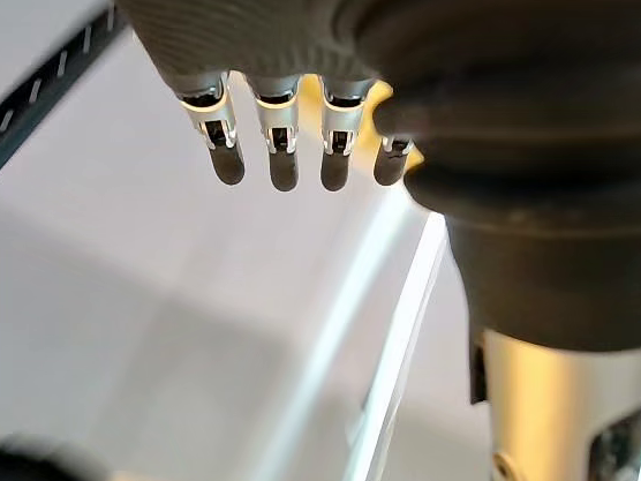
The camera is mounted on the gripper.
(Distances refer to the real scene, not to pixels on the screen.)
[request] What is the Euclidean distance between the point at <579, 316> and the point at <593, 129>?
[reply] approximately 2.6 cm
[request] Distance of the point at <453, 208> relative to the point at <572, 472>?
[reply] approximately 4.6 cm
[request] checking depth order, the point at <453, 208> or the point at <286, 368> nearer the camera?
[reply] the point at <453, 208>
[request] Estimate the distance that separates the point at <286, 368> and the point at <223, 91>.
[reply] approximately 80.1 cm
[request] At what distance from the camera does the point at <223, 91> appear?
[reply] approximately 10.7 cm
